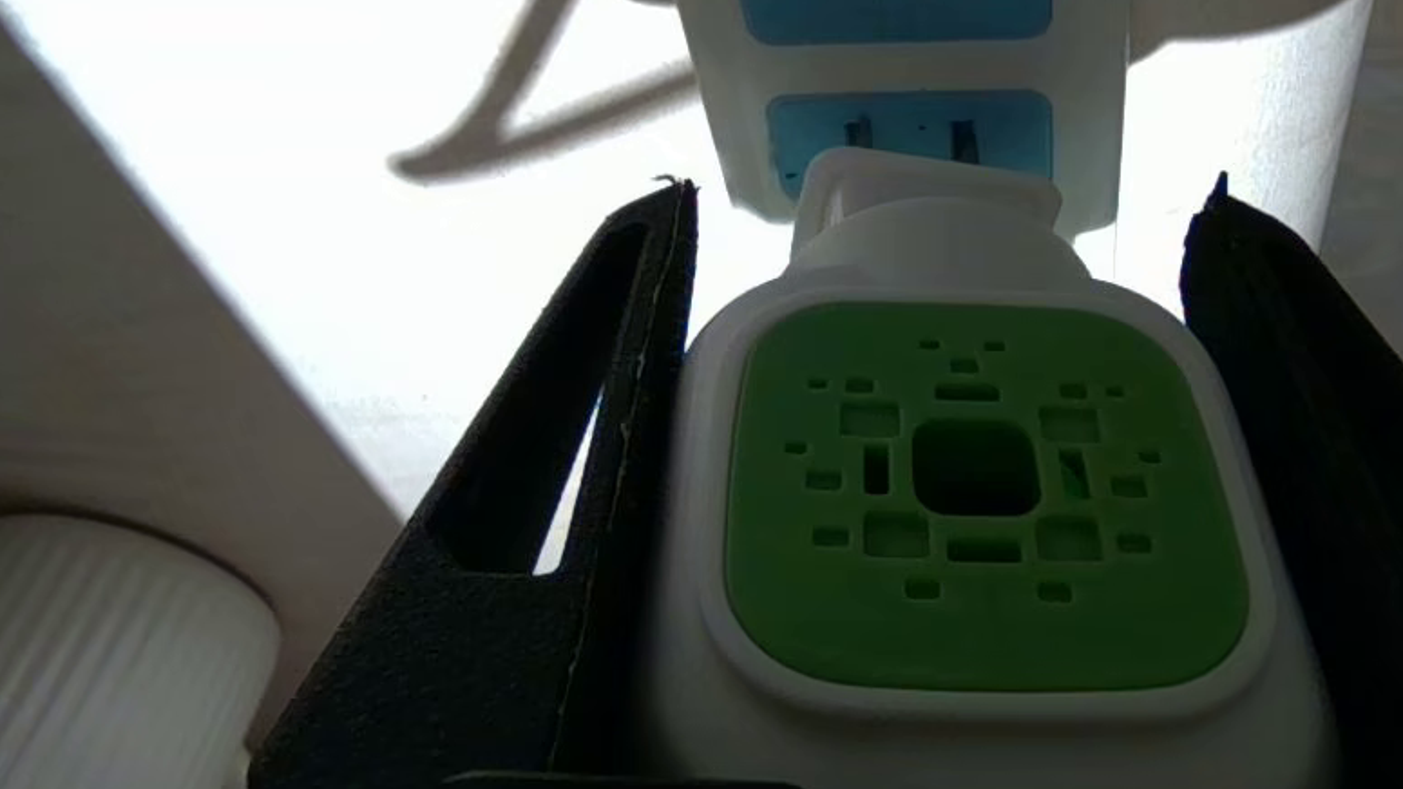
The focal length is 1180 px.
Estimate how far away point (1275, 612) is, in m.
0.079
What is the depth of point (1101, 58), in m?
0.134
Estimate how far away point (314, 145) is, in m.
0.193
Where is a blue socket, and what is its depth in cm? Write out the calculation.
Pixel: (911, 136)
Opposite edges: (770, 149), (1050, 125)
Apparent size = sqrt((1050 - 770)**2 + (149 - 125)**2) = 281 px
True size ~ 3.4 cm
Depth = focal length * true size / apparent size = 1180 * 3.4 / 281 = 14.3 cm
